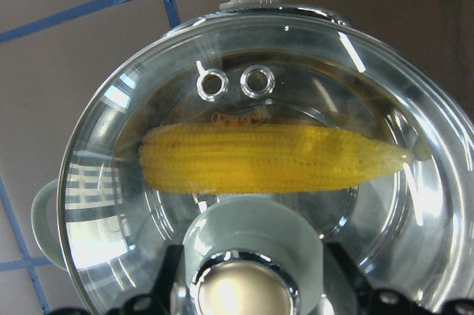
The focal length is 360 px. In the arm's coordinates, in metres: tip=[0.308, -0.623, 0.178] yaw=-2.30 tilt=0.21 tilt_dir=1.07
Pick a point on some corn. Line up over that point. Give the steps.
Corn: at (185, 158)
Where the gripper would land: (253, 261)
Gap right in the picture ≈ -0.057 m
Gap up in the picture ≈ 0.026 m
Picture right, in the arm's axes = (cos(yaw), sin(yaw)) = (cos(-2.30), sin(-2.30)) = (-0.666, -0.746)
Picture up, in the arm's axes = (-sin(yaw), cos(yaw)) = (0.746, -0.666)
Move = gap right × picture right + gap up × picture up = -0.057 × (-0.666, -0.746) + 0.026 × (0.746, -0.666) = (0.057, 0.025) m
Target = tip + move = (0.308, -0.623) + (0.057, 0.025) = (0.365, -0.598) m
Distance to move = √(0.057² + 0.025²) = 0.062 m
Already lined up (within 0.02 m)? 0.062 ≥ 0.02, so no
